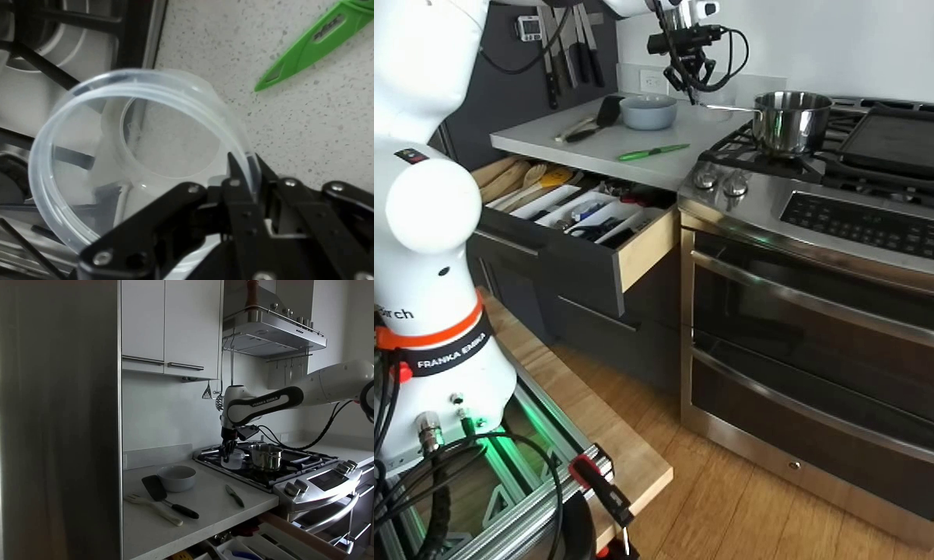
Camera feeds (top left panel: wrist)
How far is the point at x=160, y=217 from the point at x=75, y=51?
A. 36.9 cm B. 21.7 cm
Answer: B. 21.7 cm
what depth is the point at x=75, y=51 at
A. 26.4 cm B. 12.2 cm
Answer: A. 26.4 cm
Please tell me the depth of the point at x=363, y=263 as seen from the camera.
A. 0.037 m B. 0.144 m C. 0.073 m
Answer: C. 0.073 m
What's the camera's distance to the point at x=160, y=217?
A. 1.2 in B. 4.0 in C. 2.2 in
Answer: B. 4.0 in
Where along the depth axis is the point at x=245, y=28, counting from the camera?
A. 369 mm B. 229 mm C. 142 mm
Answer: B. 229 mm
